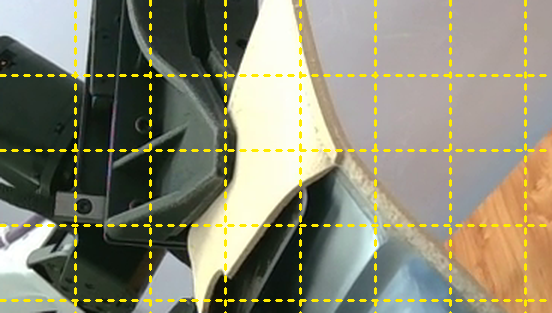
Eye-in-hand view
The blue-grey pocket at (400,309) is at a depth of ten centimetres.
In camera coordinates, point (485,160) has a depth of seventy-two centimetres.
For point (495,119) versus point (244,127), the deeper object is point (495,119).
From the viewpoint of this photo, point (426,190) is seventy-five centimetres away.
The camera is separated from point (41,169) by thirty centimetres.
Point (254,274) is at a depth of fourteen centimetres.
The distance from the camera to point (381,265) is eleven centimetres.
